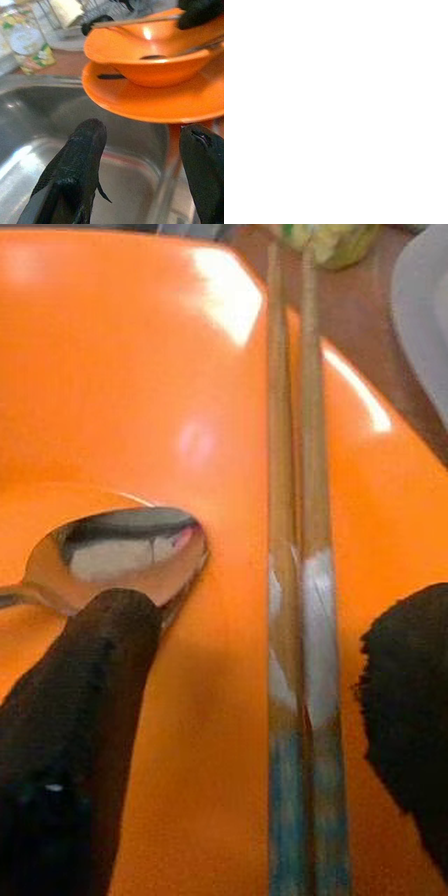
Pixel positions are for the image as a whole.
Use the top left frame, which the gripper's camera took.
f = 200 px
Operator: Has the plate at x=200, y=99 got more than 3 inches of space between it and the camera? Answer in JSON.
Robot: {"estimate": true}
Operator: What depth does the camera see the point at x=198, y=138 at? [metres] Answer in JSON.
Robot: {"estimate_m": 0.079}
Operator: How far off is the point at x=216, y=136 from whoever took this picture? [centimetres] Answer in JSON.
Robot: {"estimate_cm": 7.7}
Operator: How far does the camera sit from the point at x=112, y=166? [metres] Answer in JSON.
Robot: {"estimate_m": 0.350}
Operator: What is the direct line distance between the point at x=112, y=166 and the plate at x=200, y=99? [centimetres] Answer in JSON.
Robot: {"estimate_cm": 20.9}
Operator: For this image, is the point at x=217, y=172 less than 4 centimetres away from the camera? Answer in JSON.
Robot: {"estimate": false}
